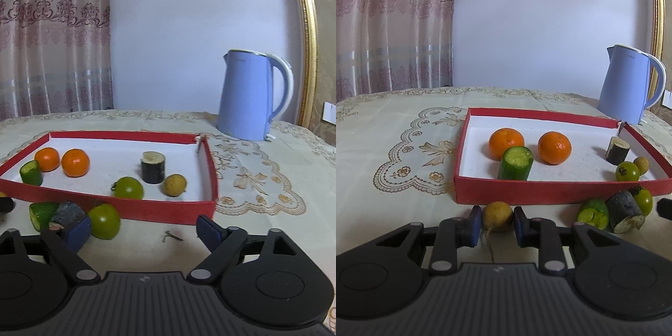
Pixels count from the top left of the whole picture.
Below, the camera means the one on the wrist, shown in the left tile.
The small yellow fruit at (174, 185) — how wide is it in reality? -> approximately 1.2 inches
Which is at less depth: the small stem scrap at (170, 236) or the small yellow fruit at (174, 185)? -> the small stem scrap
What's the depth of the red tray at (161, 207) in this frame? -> approximately 7.7 inches
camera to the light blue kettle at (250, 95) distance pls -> approximately 15.8 inches
